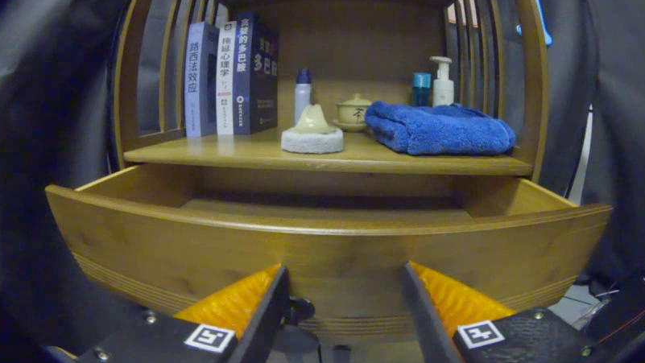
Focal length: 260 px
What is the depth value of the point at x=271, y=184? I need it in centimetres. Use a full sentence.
The camera is separated from the point at x=271, y=184 by 45.0 centimetres.
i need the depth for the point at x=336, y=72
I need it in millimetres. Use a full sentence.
In this image, the depth of the point at x=336, y=72 is roughly 535 millimetres.
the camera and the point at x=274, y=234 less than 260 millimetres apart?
yes
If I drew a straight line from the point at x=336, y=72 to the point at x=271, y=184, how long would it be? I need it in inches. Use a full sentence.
The point at x=336, y=72 and the point at x=271, y=184 are 12.4 inches apart.
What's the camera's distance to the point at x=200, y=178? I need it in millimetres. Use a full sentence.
Looking through the camera, the point at x=200, y=178 is about 441 millimetres away.
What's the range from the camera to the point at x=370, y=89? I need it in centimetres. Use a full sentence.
The depth of the point at x=370, y=89 is 54.2 centimetres.
